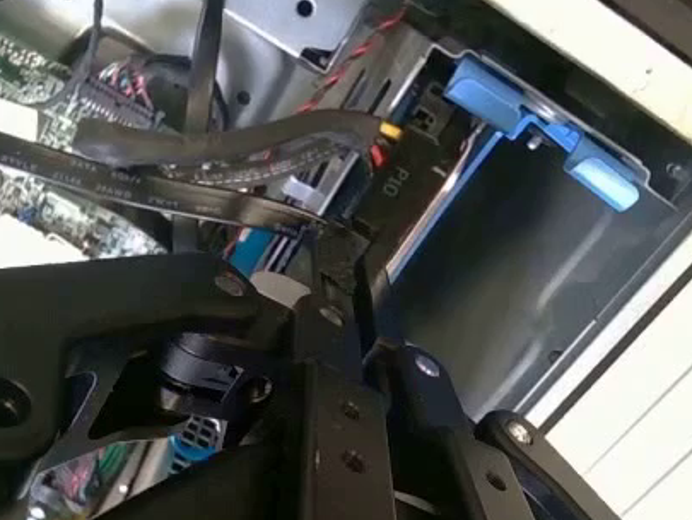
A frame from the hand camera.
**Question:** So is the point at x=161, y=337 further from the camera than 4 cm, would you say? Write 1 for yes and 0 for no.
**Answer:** 1

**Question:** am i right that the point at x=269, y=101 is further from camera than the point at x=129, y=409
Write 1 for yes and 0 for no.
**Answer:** 1

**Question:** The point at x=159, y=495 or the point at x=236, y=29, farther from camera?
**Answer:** That's the point at x=236, y=29.

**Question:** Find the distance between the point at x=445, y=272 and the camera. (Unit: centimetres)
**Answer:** 25.5 cm.

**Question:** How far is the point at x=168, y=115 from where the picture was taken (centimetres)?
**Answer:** Roughly 28.3 cm.

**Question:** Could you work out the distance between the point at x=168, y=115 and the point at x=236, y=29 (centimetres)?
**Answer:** approx 4.5 cm

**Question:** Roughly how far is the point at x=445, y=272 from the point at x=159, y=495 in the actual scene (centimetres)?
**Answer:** It comes to 19.1 cm.

